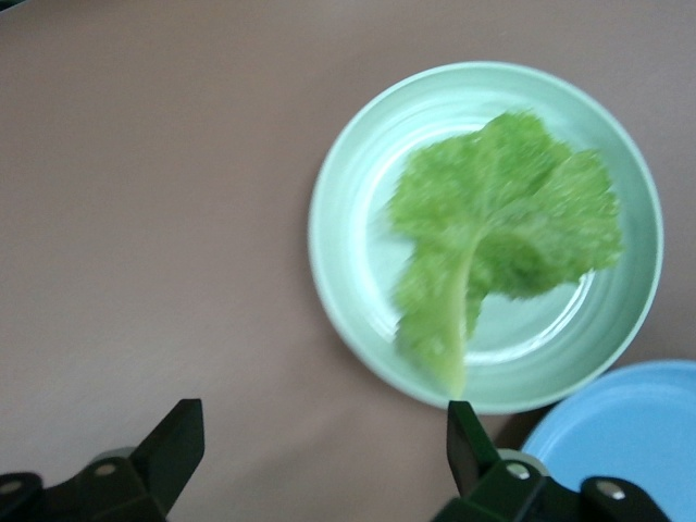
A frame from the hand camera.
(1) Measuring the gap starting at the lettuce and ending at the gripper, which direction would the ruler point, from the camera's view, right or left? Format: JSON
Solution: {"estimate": "left"}
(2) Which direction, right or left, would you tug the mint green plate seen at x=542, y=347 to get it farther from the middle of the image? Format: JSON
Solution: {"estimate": "right"}
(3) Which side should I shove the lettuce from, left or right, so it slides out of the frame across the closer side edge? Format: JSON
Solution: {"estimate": "left"}
